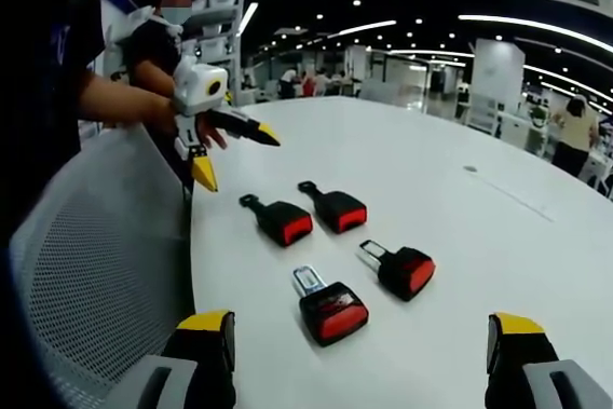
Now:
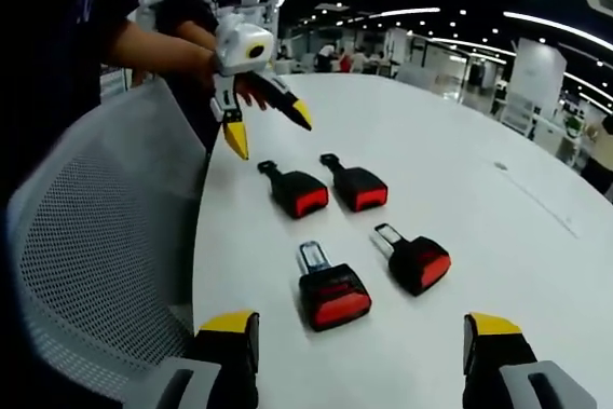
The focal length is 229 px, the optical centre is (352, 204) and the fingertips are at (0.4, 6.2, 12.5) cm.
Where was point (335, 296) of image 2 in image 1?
[335, 312]
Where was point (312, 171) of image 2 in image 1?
[293, 199]
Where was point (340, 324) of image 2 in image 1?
[343, 336]
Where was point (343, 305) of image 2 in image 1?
[344, 319]
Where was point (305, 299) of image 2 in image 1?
[308, 319]
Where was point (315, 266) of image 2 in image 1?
[311, 287]
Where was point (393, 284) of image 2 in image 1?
[385, 293]
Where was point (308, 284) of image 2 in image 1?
[307, 305]
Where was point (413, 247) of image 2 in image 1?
[398, 258]
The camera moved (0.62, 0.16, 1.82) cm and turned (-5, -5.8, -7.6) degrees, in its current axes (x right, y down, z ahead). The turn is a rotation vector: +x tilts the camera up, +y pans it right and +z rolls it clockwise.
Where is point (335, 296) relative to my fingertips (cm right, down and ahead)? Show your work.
In image 1: (335, 312)
Lens distortion: too large to triangulate
Depth ≈ 16.4 cm
Right of the camera ≈ -1.3 cm
Down from the camera ≈ 6.9 cm
From the fingertips = (right, down, depth) - fingertips = (-1.3, 6.9, 16.4) - (0.4, 6.2, 12.5) = (-1.7, 0.7, 3.9) cm
Between the fingers? no
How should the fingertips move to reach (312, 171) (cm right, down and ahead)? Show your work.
In image 1: (293, 199)
Lens distortion: small
Without the rotation = (293, 199) rotated by (5, 5.8, 7.6) degrees = (319, 173)
Shift in x = 319 - 312 = 7 px, too small to triangulate
Depth ≈ 35.9 cm
Right of the camera ≈ -6.4 cm
Down from the camera ≈ -5.4 cm
From the fingertips = (right, down, depth) - fingertips = (-6.4, -5.4, 35.9) - (0.4, 6.2, 12.5) = (-6.8, -11.6, 23.4) cm
Between the fingers? no
